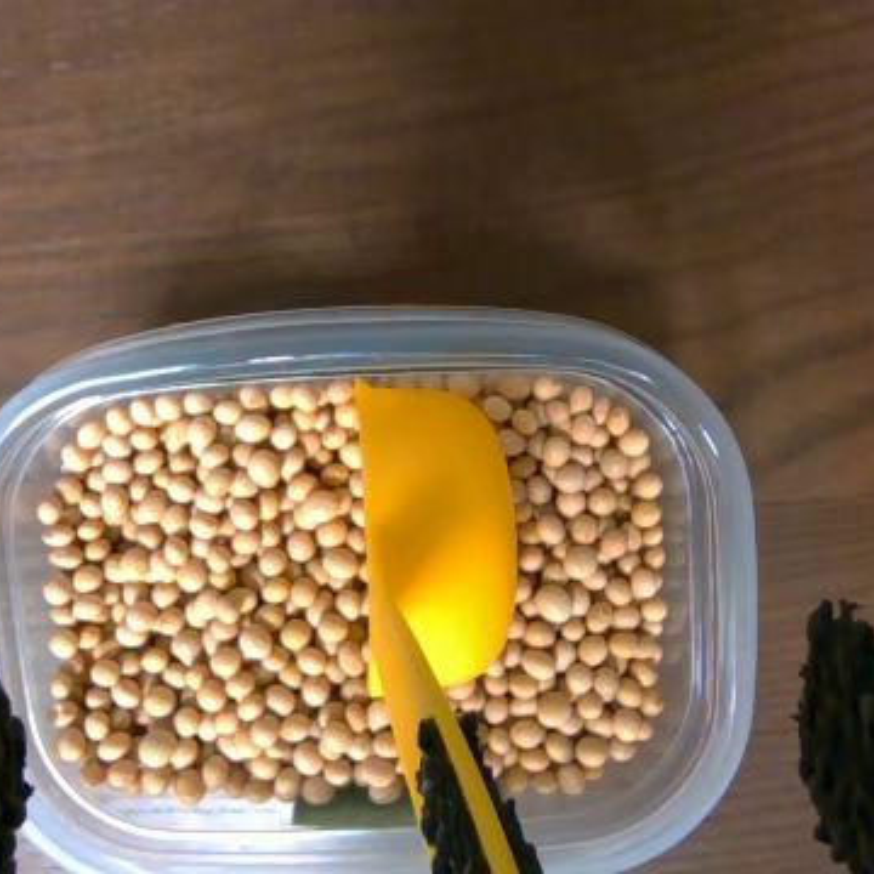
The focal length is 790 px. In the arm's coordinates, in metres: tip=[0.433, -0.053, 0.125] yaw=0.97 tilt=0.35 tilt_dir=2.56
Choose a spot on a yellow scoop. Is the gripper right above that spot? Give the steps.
Yellow scoop: at (435, 474)
Going straight down, the gripper lands at: (385, 615)
Error right in the image ~ 0.009 m
Error up in the image ~ 0.023 m
Image right, in the arm's axes = (cos(yaw), sin(yaw)) = (cos(0.97), sin(0.97)) = (0.565, 0.825)
Image up, in the arm's axes = (-sin(yaw), cos(yaw)) = (-0.825, 0.565)
Move = error right * image right + error up * image up = 0.009 * (0.565, 0.825) + 0.023 * (-0.825, 0.565) = (-0.014, 0.020) m
Target = tip + move = (0.433, -0.053) + (-0.014, 0.020) = (0.419, -0.033) m
Distance to move = sqrt((-0.014)**2 + 0.020**2) = 0.024 m
Lined up (within 0.02 m)? 0.024 >= 0.02, so no
